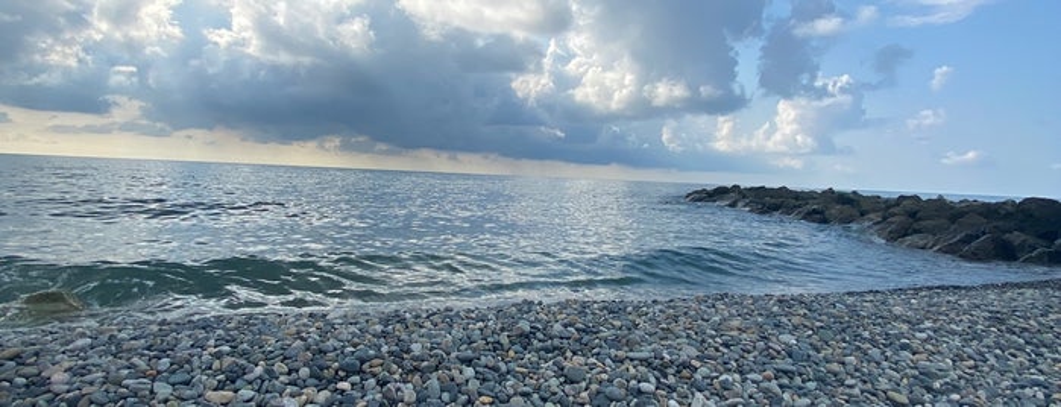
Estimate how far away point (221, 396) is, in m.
4.924
